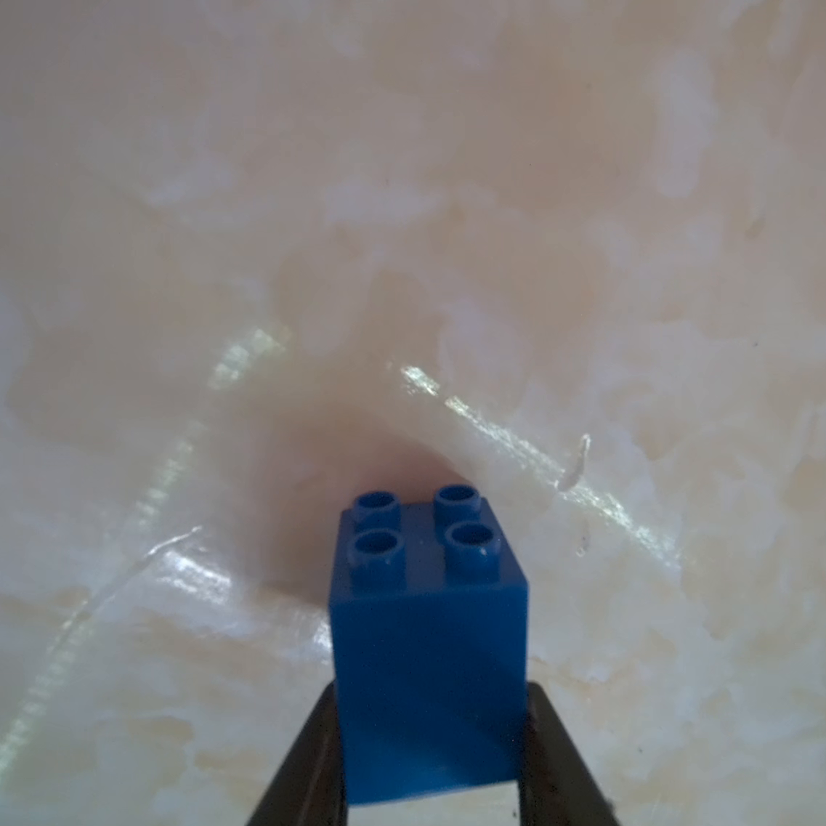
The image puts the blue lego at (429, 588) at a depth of 7.5 cm.
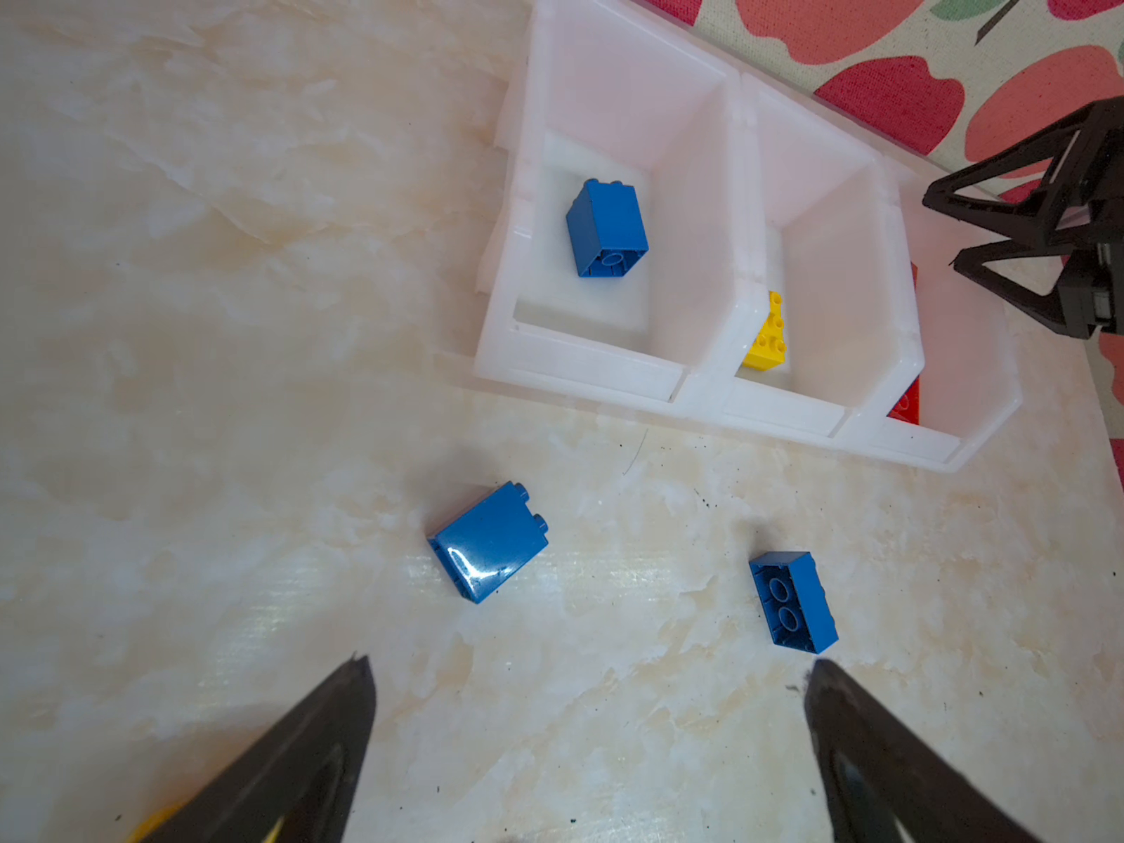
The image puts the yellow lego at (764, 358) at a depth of 31.0 cm.
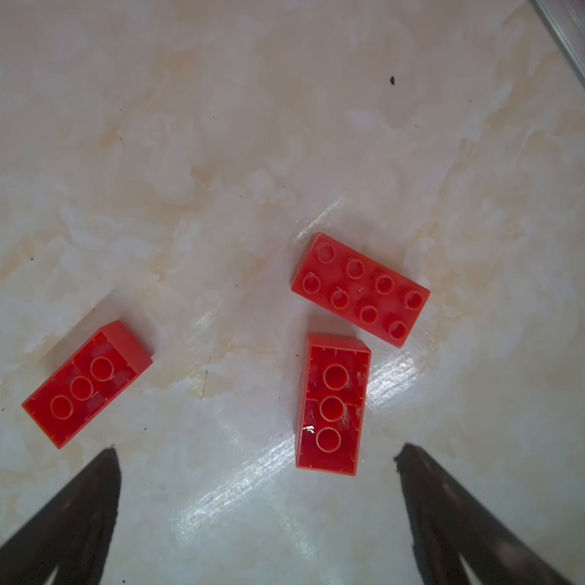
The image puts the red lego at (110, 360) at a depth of 17.7 cm.
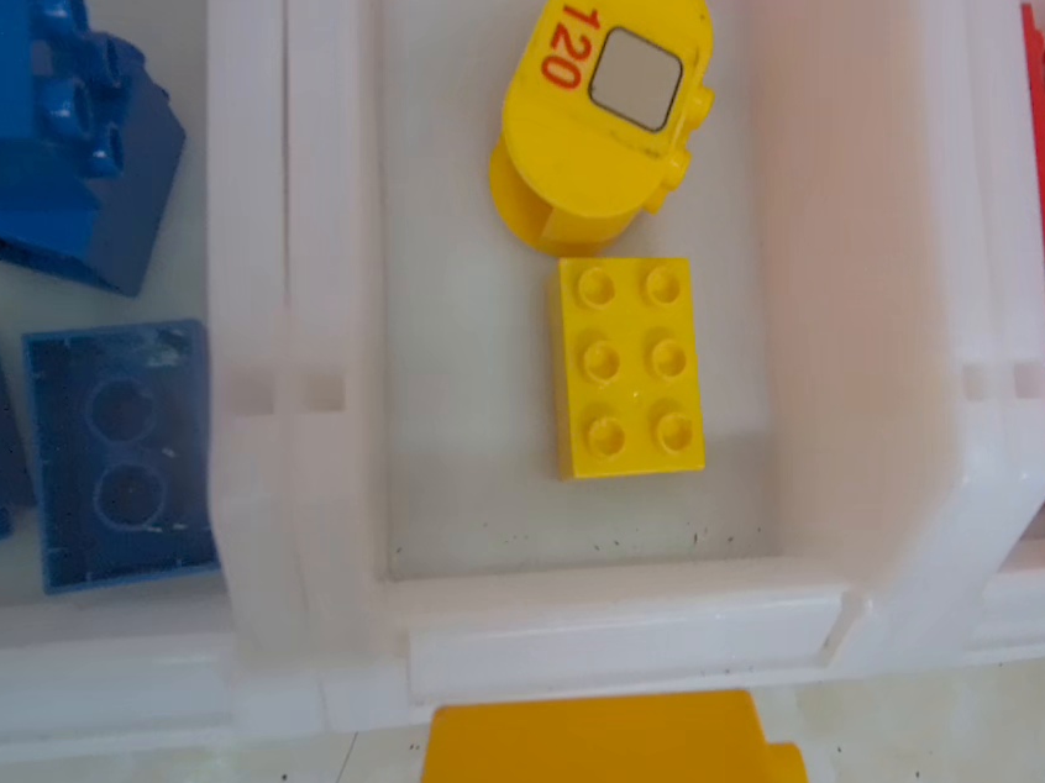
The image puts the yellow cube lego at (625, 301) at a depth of 19.3 cm.
